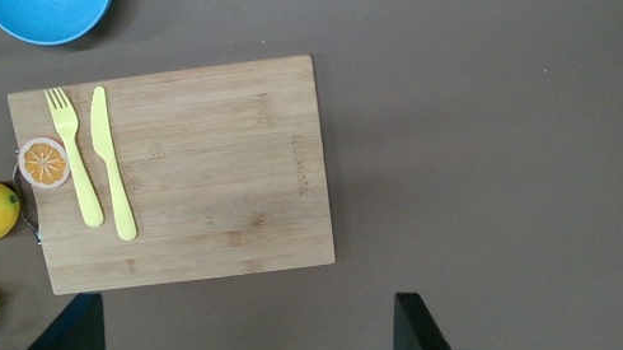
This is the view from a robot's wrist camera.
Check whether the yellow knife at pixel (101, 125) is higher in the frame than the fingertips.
Yes.
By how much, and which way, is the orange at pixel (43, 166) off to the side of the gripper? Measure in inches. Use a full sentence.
The arm's lateral step to align the jaws with the orange at pixel (43, 166) is 9.9 inches left.
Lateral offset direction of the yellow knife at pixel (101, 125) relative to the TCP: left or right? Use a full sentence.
To center on the yellow knife, the arm must translate left.
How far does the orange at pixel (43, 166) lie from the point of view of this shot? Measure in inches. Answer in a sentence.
The camera's distance to the orange at pixel (43, 166) comes out to 21.2 inches.
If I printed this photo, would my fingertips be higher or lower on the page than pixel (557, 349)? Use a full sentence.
In the photo, the fingertips appear higher than pixel (557, 349).
